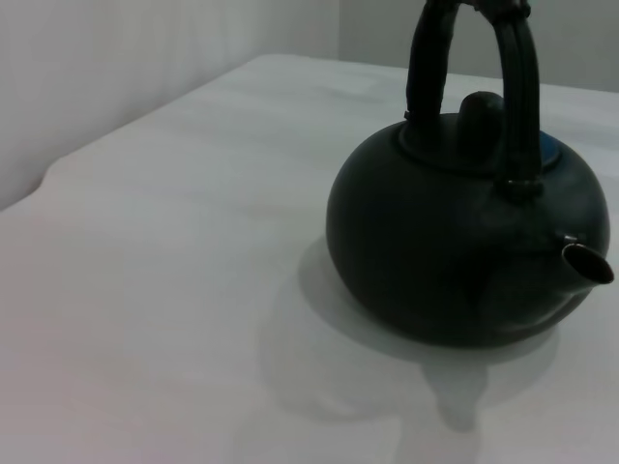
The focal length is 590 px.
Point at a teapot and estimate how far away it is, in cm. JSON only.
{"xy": [455, 251], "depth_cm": 23.7}
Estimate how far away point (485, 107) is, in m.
0.256
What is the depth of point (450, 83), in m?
0.670
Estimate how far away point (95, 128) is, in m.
0.507
